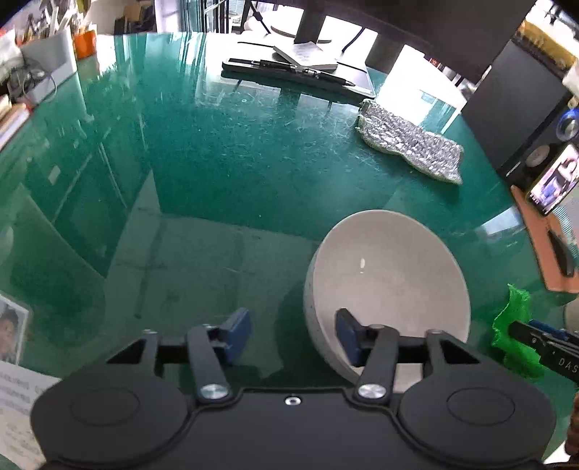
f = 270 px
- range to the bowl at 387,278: 7 in
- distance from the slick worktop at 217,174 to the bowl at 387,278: 7 in
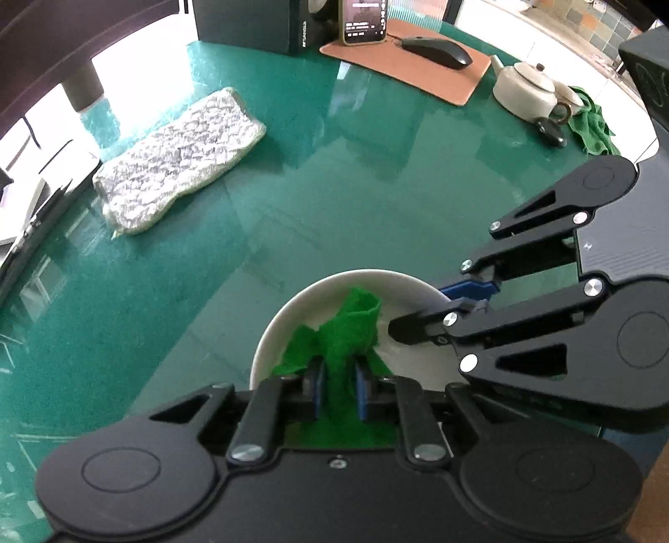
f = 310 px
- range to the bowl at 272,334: 5 in
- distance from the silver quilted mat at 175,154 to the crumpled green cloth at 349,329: 9 in
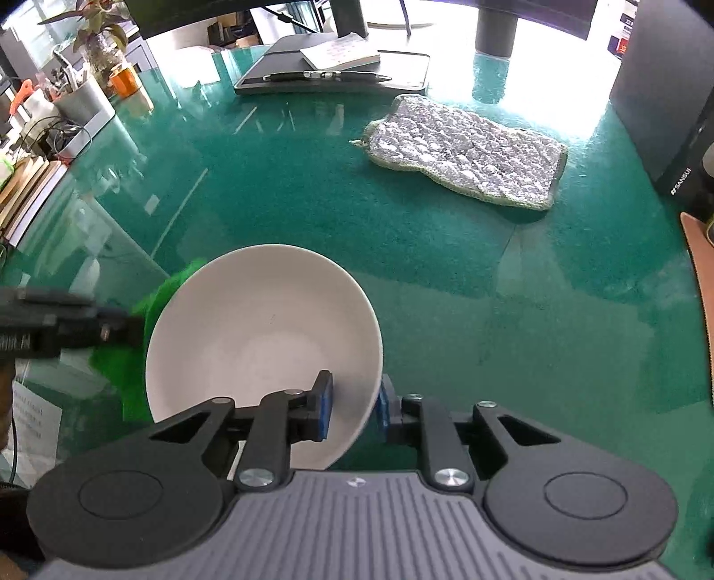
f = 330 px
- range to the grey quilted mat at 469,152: 10 in
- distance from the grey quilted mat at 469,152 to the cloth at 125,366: 11 in
